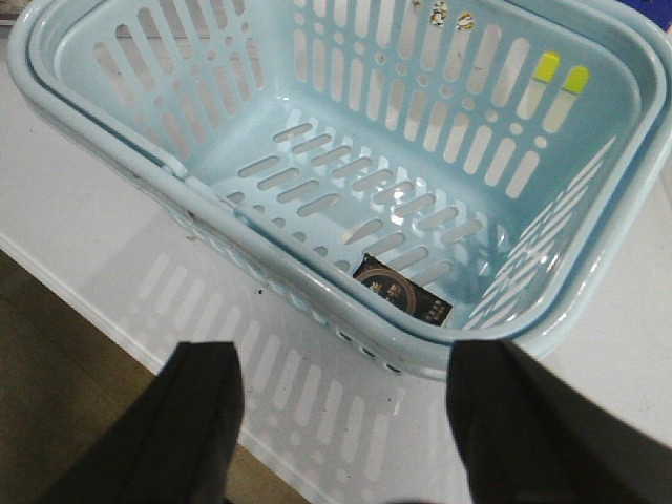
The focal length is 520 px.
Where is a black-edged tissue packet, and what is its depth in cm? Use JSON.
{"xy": [381, 278], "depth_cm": 37.5}
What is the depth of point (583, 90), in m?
0.308
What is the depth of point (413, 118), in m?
0.417
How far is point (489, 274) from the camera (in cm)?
40.8
